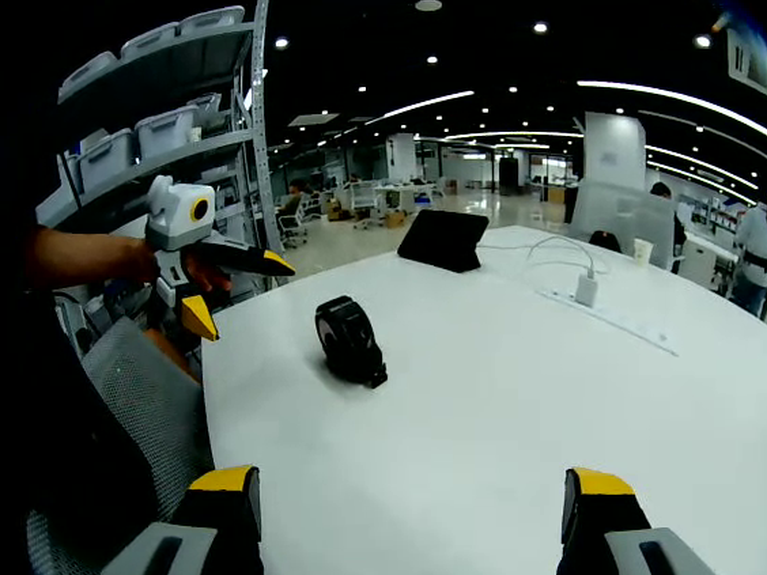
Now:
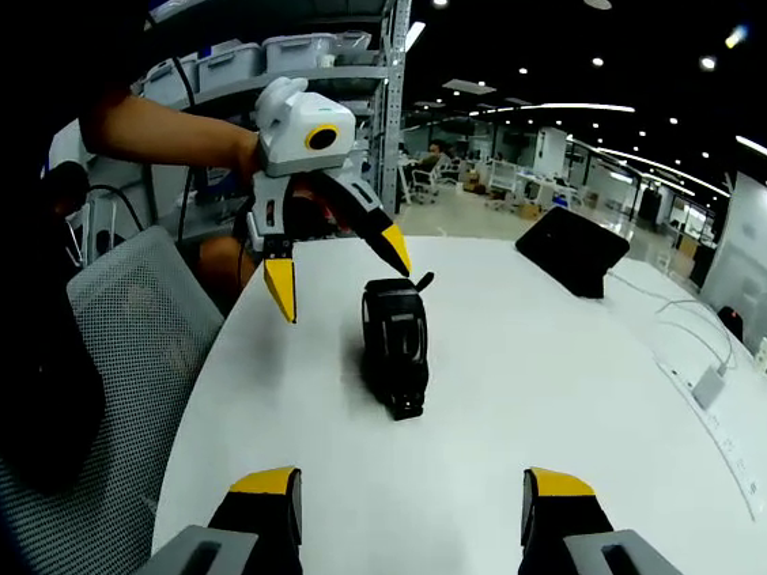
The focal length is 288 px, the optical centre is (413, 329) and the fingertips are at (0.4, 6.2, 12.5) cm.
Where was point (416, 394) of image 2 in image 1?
[378, 366]
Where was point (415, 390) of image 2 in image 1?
[377, 363]
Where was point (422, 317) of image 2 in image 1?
[363, 316]
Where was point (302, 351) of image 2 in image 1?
[279, 375]
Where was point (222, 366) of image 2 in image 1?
[219, 410]
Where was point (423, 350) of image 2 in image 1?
[372, 337]
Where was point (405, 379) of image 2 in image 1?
[369, 358]
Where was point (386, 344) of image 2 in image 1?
[350, 339]
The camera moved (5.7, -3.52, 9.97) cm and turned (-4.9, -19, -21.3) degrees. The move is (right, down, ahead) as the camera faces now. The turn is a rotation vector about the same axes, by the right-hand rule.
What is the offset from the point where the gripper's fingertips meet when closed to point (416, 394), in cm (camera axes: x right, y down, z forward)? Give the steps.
Match in image 1: (378, 366)
Lens distortion: small
Without the rotation = (378, 366) rotated by (4.9, 19, 21.3) degrees = (466, 344)
Disparity in x = 466 - 416 = 50 px
Pixels from centre = 466 - 413 = 53 px
Depth = (focal length × move right - pixels from centre × move ahead) / disparity = (288 × 5.7 - 53 × 9.97) / 50 = (1641.6 - 528.41) / 50 = 1113.19 / 50 = 22.3 cm
Right of the camera = (x - centre x) × depth / focal length = (416 - 413) × 22.3 / 288 = 0.2 cm
Down from the camera = (y - centre y) × depth / focal length = (394 - 329) × 22.3 / 288 = 5.0 cm
From the fingertips = (right, down, depth) - fingertips = (0.2, 5.0, 22.3) - (0.4, 6.2, 12.5) = (-0.2, -1.2, 9.8) cm
Would closing now pinch that exact spot? no
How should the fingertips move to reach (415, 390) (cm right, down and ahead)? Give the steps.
Match in image 1: (377, 363)
Lens distortion: small
Without the rotation = (377, 363) rotated by (4.9, 19, 21.3) degrees = (466, 341)
Disparity in x = 466 - 415 = 51 px
Pixels from centre = 466 - 413 = 53 px
Depth = (focal length × move right - pixels from centre × move ahead) / disparity = (288 × 5.7 - 53 × 9.97) / 51 = (1641.6 - 528.41) / 51 = 1113.19 / 51 = 21.8 cm
Right of the camera = (x - centre x) × depth / focal length = (415 - 413) × 21.8 / 288 = 0.2 cm
Down from the camera = (y - centre y) × depth / focal length = (390 - 329) × 21.8 / 288 = 4.6 cm
From the fingertips = (right, down, depth) - fingertips = (0.2, 4.6, 21.8) - (0.4, 6.2, 12.5) = (-0.2, -1.6, 9.3) cm
Would closing now pinch that exact spot? no
